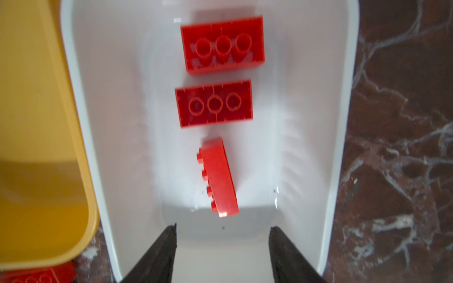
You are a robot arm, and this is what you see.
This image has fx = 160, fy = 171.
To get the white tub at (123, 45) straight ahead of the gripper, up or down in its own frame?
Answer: Up
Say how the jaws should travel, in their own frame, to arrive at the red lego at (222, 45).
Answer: 0.004 meters to the right, 0.095 meters up, 0.085 meters forward
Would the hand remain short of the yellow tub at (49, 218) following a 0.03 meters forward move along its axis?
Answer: Yep
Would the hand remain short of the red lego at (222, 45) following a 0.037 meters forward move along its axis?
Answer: Yep
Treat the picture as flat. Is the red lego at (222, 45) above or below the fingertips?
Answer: Above
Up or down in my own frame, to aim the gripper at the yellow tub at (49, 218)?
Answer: Down
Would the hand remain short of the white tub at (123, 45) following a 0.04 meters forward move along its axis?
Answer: Yep
